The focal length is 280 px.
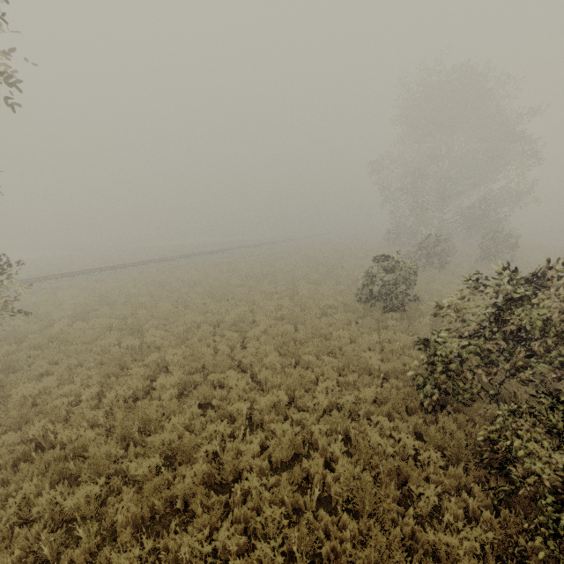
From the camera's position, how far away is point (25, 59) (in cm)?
752

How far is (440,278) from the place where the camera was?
18.5m

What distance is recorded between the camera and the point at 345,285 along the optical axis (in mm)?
18875

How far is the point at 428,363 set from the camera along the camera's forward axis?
646 centimetres

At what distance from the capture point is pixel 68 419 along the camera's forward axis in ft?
22.2

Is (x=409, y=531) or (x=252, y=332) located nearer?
(x=409, y=531)

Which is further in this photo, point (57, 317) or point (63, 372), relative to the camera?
point (57, 317)

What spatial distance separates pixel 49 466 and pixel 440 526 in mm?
7064

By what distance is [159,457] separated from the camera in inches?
219

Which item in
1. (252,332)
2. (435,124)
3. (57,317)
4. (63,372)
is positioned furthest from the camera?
(435,124)

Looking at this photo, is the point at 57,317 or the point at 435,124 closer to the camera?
the point at 57,317

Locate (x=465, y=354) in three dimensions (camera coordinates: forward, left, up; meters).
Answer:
(5.80, -3.78, -1.49)

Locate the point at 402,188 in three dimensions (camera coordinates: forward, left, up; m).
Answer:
(30.27, -12.91, 10.07)

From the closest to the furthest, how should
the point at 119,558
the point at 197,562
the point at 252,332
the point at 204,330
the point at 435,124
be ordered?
the point at 119,558 → the point at 197,562 → the point at 252,332 → the point at 204,330 → the point at 435,124

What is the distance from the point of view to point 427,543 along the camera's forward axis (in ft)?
13.6

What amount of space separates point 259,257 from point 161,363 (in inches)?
940

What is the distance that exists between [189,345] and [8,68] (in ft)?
30.6

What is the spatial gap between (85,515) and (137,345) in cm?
633

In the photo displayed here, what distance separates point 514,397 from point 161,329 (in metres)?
12.1

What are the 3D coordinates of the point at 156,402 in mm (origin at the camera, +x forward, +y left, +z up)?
(7367, 3281, -3143)

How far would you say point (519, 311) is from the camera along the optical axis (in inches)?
224
